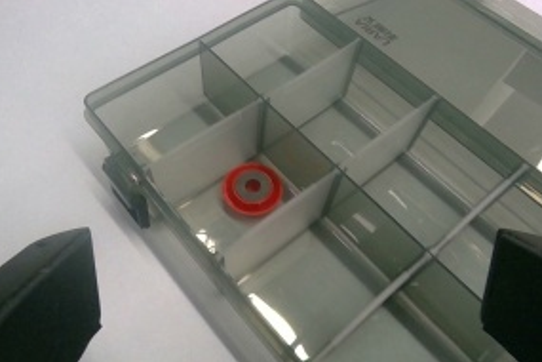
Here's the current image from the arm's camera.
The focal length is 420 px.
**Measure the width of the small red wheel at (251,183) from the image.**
2.9 centimetres wide.

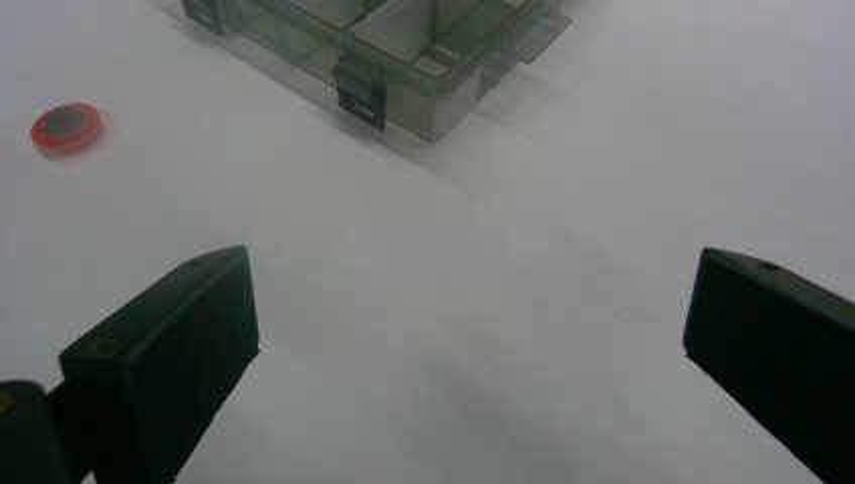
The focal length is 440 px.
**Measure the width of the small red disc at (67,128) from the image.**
3.0 centimetres wide.

